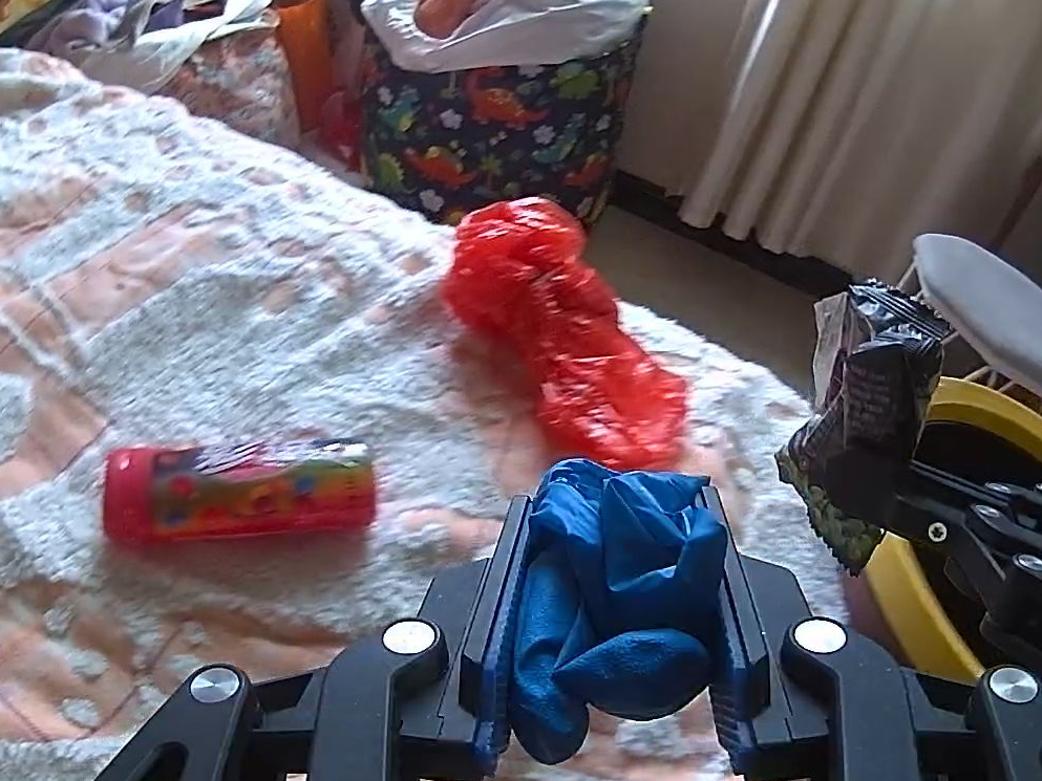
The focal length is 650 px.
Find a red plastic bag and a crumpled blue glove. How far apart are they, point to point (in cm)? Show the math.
Red plastic bag: pixel (571, 338), depth ≈ 27.6 cm
Crumpled blue glove: pixel (623, 589), depth ≈ 9.0 cm
Difference in the image plane ≈ 4.7 cm
Depth difference = 27.6 − 9.0 = 18.6 cm
Distance = √(difference in the image plane² + depth difference²) = √(4.7² + 18.6²) = 19.2 cm
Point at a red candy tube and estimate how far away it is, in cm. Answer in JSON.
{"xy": [240, 500], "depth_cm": 17.2}
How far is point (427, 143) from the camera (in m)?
1.082
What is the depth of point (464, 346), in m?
0.290
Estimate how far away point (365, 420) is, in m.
0.240
